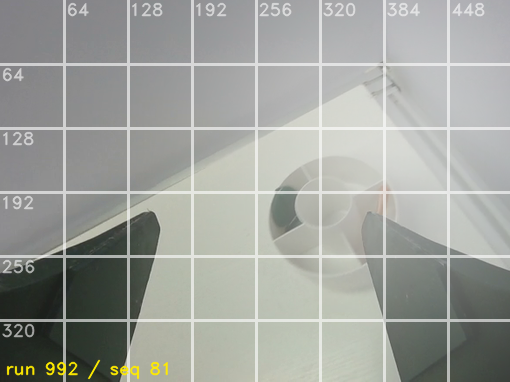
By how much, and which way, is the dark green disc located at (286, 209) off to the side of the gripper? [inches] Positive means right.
+1.3

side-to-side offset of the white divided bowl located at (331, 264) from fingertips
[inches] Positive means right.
+3.5

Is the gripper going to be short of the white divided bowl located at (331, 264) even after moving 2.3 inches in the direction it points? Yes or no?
yes

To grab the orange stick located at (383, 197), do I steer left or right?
right

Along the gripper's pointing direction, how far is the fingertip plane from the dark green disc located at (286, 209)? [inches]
6.4

